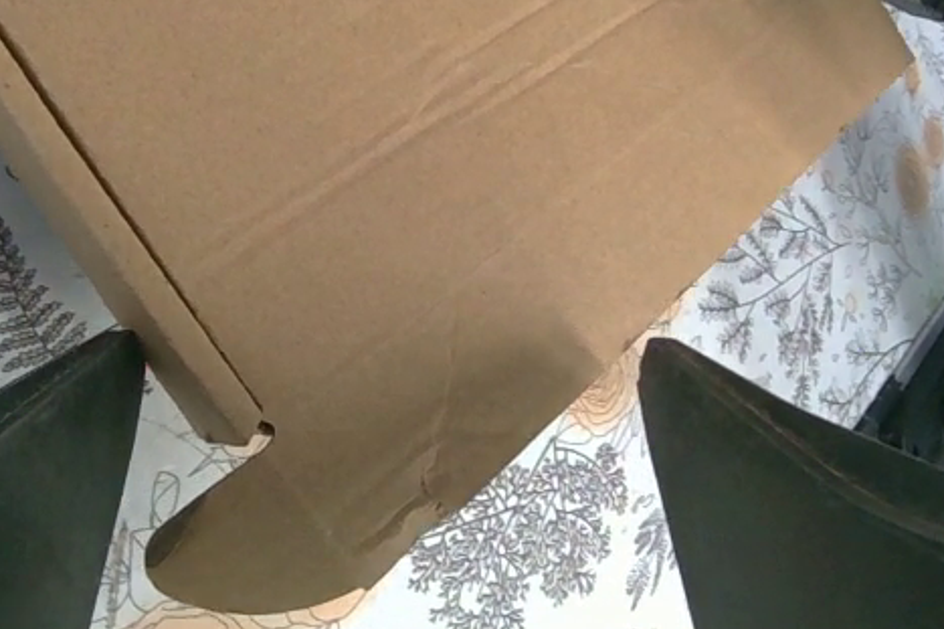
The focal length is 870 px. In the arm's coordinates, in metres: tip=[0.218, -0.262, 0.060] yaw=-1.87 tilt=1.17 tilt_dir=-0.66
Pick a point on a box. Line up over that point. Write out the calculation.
Box: pixel (401, 23)
Spot straight below the gripper: (396, 353)
Error right in the image: about -0.004 m
Error up in the image: about 0.056 m
Image right, in the arm's axes = (cos(yaw), sin(yaw)) = (cos(-1.87), sin(-1.87)) = (-0.295, -0.956)
Image up, in the arm's axes = (-sin(yaw), cos(yaw)) = (0.956, -0.295)
Move = error right * image right + error up * image up = -0.004 * (-0.295, -0.956) + 0.056 * (0.956, -0.295) = (0.055, -0.013) m
Goal = tip + move = (0.218, -0.262) + (0.055, -0.013) = (0.273, -0.275) m
Length of the move = sqrt(0.055^2 + (-0.013)^2) = 0.057 m
Lined up before the move (within 0.02 m)? 0.057 >= 0.02, so no
